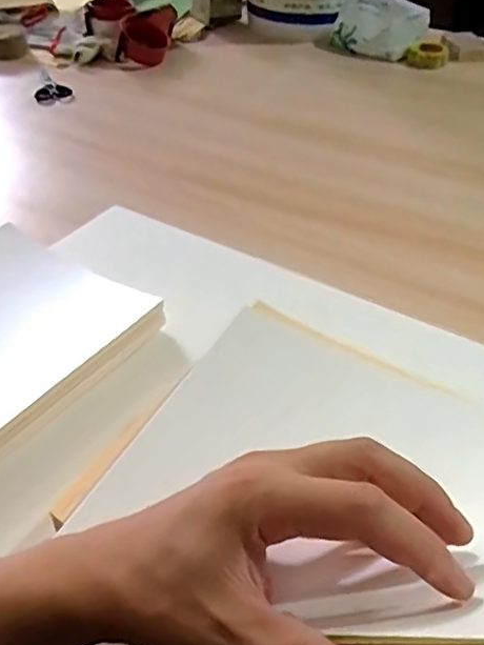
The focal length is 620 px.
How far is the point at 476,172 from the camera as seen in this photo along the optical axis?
0.74 metres

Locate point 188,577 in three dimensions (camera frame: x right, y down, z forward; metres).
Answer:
(-0.020, 0.096, 0.235)

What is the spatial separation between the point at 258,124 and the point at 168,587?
2.317 feet

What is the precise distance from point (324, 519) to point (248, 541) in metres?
0.03

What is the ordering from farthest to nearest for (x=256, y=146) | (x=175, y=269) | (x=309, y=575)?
1. (x=256, y=146)
2. (x=175, y=269)
3. (x=309, y=575)

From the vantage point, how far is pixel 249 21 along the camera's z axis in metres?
1.10

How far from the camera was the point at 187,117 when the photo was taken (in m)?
0.85

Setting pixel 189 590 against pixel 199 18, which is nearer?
pixel 189 590

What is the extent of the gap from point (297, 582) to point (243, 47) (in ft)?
3.07

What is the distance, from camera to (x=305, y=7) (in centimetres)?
99.3

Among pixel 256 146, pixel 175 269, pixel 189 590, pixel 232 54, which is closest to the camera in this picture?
pixel 189 590

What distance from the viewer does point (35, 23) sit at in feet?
3.49

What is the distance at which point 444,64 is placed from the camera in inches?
37.88

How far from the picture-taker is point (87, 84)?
3.050 feet

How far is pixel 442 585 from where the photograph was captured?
221 millimetres

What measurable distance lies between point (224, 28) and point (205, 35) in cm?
4.4

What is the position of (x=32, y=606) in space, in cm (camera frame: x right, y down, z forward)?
(-8.1, 11.0, 24.4)

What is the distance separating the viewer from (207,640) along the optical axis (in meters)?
0.23

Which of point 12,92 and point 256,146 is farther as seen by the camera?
point 12,92

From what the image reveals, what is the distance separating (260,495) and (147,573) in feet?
0.17

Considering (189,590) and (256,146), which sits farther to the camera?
(256,146)

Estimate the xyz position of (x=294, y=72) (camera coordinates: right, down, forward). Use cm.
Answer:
(8.1, -38.9, 96.2)

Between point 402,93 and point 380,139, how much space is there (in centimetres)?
14.8
